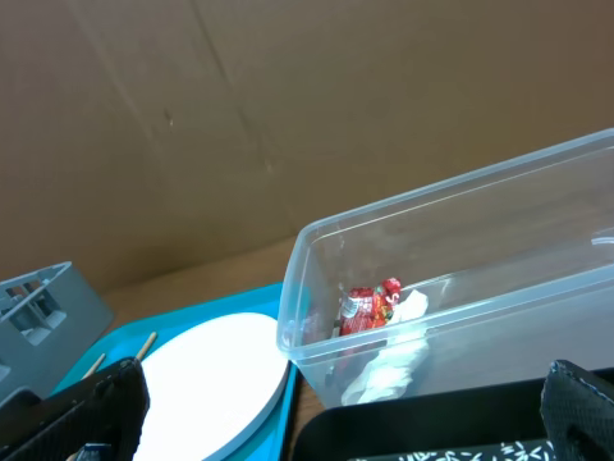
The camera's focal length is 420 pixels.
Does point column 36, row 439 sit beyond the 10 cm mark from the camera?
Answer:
No
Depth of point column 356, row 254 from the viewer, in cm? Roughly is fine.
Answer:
Approximately 43 cm
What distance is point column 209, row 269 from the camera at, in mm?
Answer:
Approximately 677 mm
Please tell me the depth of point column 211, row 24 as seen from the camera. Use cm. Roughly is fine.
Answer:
Approximately 54 cm
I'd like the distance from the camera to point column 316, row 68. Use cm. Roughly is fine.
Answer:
Approximately 55 cm
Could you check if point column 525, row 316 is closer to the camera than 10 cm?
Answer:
No
